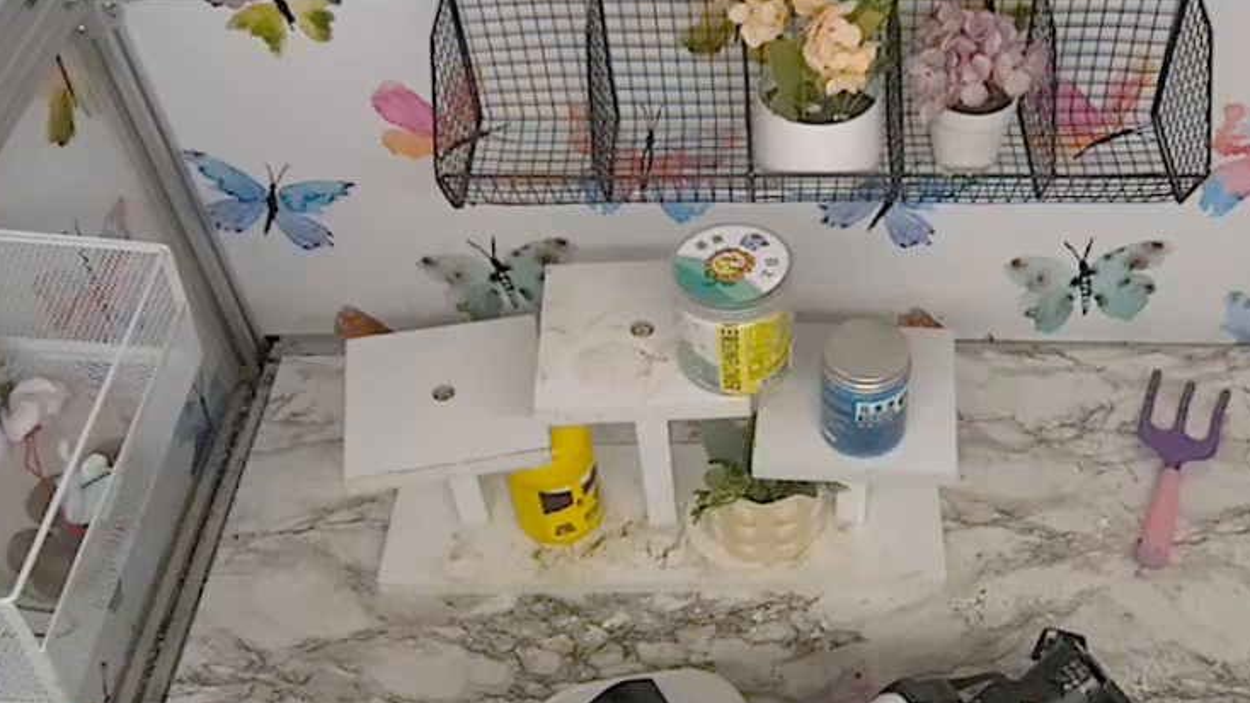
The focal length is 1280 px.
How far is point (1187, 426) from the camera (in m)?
1.178
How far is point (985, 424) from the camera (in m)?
1.181
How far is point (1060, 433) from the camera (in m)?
1.171
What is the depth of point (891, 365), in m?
0.894
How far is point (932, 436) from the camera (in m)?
0.960
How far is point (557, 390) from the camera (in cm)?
89.1
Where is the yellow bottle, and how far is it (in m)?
(559, 501), 1.016 m
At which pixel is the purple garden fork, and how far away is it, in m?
(1177, 445), 1.164 m
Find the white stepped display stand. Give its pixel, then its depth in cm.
(561, 441), 97.9 cm
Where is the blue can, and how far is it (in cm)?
(865, 363), 89.8 cm
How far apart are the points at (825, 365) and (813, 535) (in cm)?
20.6
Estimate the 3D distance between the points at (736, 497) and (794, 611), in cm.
13.0
